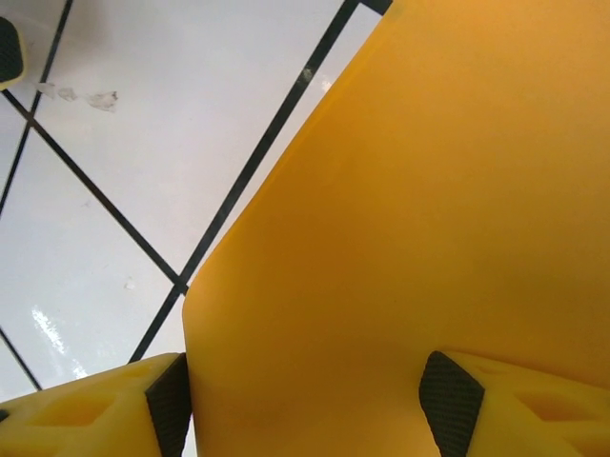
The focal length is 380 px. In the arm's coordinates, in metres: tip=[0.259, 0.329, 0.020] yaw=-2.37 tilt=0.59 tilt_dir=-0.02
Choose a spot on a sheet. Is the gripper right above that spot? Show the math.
Sheet: pixel (400, 210)
Where the gripper would land: (327, 358)
Error right in the image ≈ 0.020 m
Error up in the image ≈ 0.039 m
Image right, in the arm's axes = (cos(yaw), sin(yaw)) = (cos(-2.37), sin(-2.37)) = (-0.717, -0.697)
Image up, in the arm's axes = (-sin(yaw), cos(yaw)) = (0.697, -0.717)
Move = error right * image right + error up * image up = 0.020 * (-0.717, -0.697) + 0.039 * (0.697, -0.717) = (0.013, -0.042) m
Target = tip + move = (0.259, 0.329) + (0.013, -0.042) = (0.272, 0.287) m
Length of the move = sqrt(0.013^2 + (-0.042)^2) = 0.044 m
Lined up (within 0.02 m)? 0.044 >= 0.02, so no
